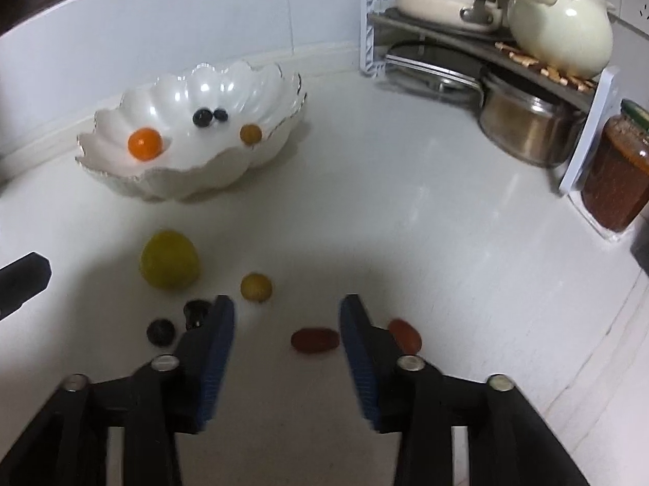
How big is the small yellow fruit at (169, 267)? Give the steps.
True size ≈ 4.4 cm
Edge pixels: (169, 230), (169, 290)
Apparent size = 290 - 230 = 60 px
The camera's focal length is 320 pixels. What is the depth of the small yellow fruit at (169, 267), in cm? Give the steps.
Distance = focal length · true size / apparent size = 320 · 4.4 / 60 = 23.5 cm
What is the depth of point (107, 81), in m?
0.413
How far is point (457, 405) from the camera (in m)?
0.061
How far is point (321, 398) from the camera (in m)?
0.174
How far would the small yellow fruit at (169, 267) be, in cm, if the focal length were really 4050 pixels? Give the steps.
Distance = focal length · true size / apparent size = 4050 · 4.4 / 60 = 297.0 cm
